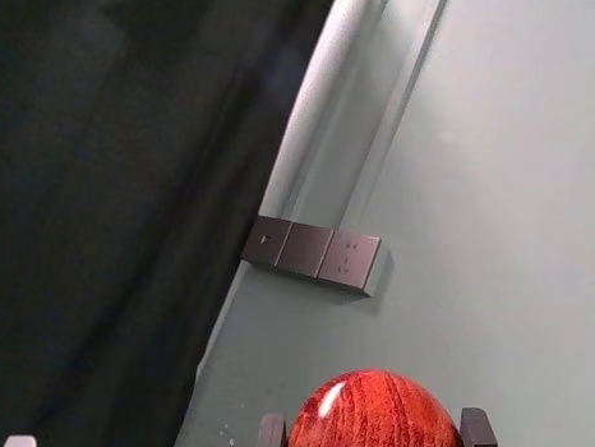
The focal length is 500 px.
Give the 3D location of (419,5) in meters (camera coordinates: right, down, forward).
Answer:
(0.242, -0.431, 0.992)

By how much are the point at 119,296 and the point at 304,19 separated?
2.101 ft

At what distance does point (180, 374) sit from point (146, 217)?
0.27 meters

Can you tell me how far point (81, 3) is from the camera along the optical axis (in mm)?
765

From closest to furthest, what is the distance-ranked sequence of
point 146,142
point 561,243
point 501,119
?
point 561,243 → point 501,119 → point 146,142

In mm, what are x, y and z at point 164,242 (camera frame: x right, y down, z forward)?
(-226, 32, 878)

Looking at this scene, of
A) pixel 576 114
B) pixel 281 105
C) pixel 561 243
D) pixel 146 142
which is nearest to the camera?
pixel 561 243

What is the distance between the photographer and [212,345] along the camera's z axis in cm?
91.5

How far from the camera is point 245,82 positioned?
0.95 meters

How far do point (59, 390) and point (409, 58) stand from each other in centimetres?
83.6

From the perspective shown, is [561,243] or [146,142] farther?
[146,142]

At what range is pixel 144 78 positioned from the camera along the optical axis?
83.9 centimetres

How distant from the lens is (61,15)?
2.462ft

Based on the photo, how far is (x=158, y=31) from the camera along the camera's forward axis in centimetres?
84.7

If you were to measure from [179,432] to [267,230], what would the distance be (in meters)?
0.38

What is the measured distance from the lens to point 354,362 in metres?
0.76

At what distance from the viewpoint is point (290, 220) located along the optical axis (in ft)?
3.15

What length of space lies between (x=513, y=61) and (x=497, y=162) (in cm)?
19.5

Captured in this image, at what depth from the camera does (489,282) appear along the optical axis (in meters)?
0.69

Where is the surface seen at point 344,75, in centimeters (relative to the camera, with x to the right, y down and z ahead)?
(9.6, -30.0, 103.3)

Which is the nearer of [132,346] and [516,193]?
[516,193]

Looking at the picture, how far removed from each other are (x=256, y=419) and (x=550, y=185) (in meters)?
0.58

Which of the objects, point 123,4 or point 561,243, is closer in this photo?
point 561,243
